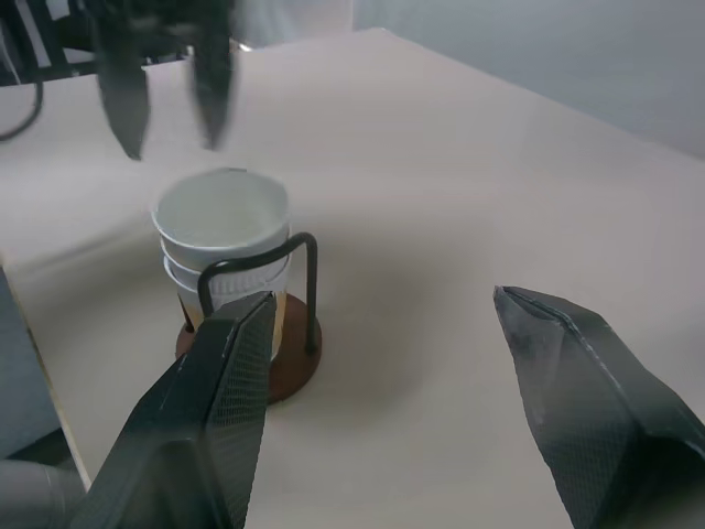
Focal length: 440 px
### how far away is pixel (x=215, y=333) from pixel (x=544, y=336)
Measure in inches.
It comes to 2.3 in.

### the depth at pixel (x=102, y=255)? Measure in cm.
Somewhere near 38.7 cm.

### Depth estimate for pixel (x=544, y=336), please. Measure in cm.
7.9 cm, roughly.

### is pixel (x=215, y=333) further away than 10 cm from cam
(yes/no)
No.

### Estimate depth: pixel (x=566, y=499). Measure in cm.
It's 7.3 cm away.

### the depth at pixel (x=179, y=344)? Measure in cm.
31.3 cm, roughly.

